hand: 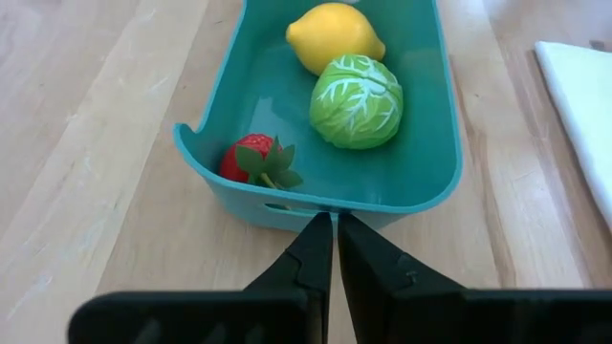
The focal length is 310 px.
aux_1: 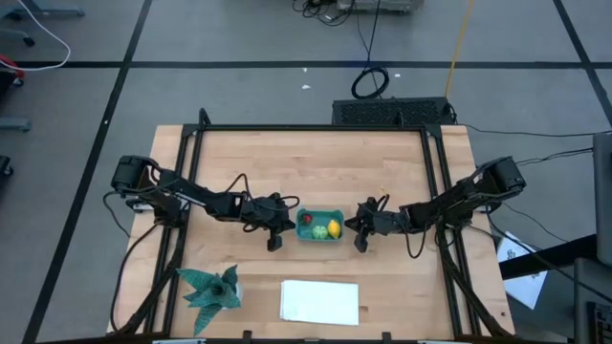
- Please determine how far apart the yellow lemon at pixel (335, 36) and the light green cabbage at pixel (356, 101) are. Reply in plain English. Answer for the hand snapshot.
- ~0.047 metres
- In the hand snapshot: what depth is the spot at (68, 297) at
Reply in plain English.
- Maybe 0.124 metres.
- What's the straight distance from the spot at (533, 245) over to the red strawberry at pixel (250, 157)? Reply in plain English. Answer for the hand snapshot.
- Best guess: 0.154 metres.
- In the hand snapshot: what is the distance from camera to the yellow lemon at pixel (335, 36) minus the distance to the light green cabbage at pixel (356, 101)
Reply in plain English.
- 0.022 metres behind.
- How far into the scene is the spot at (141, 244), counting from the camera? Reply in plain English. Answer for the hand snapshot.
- Estimated at 0.138 metres.
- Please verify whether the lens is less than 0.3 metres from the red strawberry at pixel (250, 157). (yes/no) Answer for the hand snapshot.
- Yes.
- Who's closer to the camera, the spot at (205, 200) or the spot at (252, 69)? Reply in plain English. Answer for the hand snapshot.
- It looks like the spot at (205, 200) is nearer.
